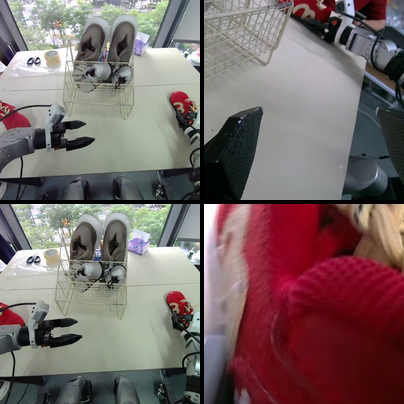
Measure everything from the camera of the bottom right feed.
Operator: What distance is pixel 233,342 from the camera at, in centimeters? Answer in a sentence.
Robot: Looking through the camera, pixel 233,342 is about 7.4 centimeters away.
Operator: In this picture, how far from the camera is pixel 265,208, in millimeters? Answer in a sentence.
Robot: From where the picture was taken, pixel 265,208 is about 74 millimeters away.
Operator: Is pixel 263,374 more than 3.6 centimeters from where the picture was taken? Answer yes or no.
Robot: yes
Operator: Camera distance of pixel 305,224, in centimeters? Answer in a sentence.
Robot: The camera is separated from pixel 305,224 by 7.6 centimeters.
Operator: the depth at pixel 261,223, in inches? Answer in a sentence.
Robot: Pixel 261,223 is at a depth of 2.9 inches.
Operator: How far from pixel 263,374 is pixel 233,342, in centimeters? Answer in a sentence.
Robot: The actual distance between pixel 233,342 and pixel 263,374 is close to 1.4 centimeters.
